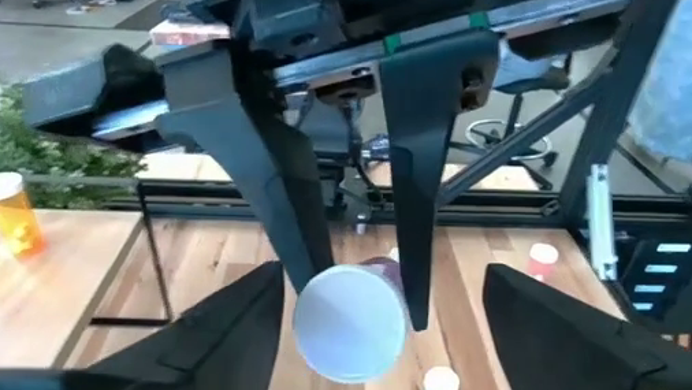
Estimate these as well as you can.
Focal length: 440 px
Q: Estimate the true distance between pixel (41, 40) and pixel (224, 141).
[1] 179.3 cm
[2] 289.8 cm
[3] 111.0 cm
[4] 468.4 cm
A: 4
Q: Which is the more faraway one, pixel (159, 214) or pixel (224, 141)?
[1] pixel (224, 141)
[2] pixel (159, 214)
A: 2
Q: how far away is pixel (577, 349) from the camera in this shot
[1] 6.9 cm
[2] 10.5 cm
A: 1
Q: Along the viewing direction, how far away is pixel (598, 13)?
[1] 3.2 cm
[2] 12.8 cm
[3] 5.1 cm
[4] 8.1 cm
A: 2
Q: Quick one: depth of pixel (41, 40)?
[1] 184.8 cm
[2] 383.2 cm
[3] 794.7 cm
A: 2
Q: Find which of pixel (651, 292) and pixel (573, 381) lies farther from the camera.
[1] pixel (651, 292)
[2] pixel (573, 381)
A: 1
Q: For the log: distance between pixel (651, 292) and pixel (159, 214)?
[1] 138.5 cm
[2] 78.3 cm
[3] 245.2 cm
[4] 433.9 cm
A: 2
